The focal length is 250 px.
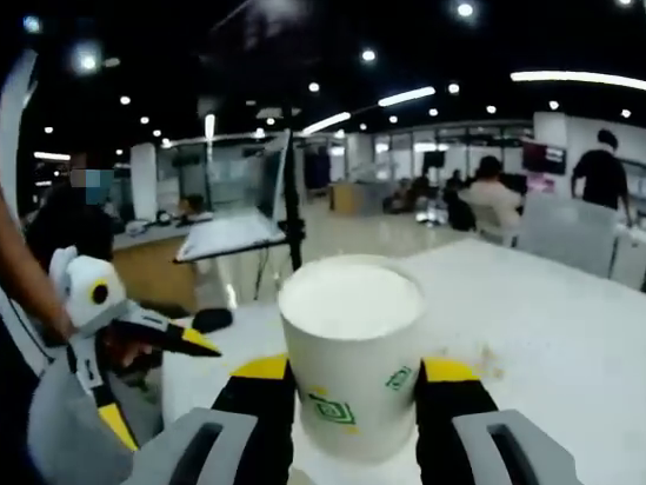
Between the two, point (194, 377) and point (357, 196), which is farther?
point (357, 196)

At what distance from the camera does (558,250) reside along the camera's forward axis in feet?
2.14

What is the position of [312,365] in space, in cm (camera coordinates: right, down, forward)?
(-0.4, 3.9, 7.3)

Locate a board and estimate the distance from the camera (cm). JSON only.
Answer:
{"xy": [246, 230], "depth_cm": 67.1}

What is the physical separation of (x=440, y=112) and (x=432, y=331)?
577.4 centimetres

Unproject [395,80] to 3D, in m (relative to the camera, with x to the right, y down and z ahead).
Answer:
(1.212, -2.920, 3.651)

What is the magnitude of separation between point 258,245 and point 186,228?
1382mm

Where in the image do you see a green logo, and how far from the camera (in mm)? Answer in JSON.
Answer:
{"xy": [399, 378], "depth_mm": 73}

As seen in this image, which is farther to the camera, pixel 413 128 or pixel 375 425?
pixel 413 128

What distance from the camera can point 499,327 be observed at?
39.2cm

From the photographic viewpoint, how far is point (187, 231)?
160.0 centimetres

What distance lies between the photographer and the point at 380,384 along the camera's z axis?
70 mm

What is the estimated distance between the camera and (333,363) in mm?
69

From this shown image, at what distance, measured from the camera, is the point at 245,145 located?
19.279ft

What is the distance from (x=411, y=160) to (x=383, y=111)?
1.39 m

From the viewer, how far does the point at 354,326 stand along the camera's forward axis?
70mm

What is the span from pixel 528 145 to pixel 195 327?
3175 mm

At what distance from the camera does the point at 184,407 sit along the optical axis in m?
0.27

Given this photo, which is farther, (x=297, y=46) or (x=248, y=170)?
(x=248, y=170)
